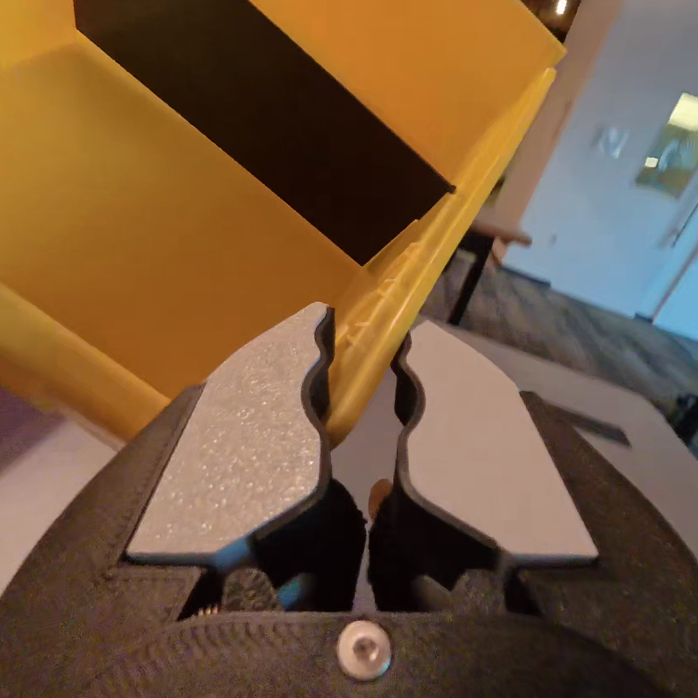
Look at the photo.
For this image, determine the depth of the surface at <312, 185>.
219 mm
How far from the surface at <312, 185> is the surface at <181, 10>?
85 mm
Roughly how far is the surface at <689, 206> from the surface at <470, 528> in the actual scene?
5309 mm
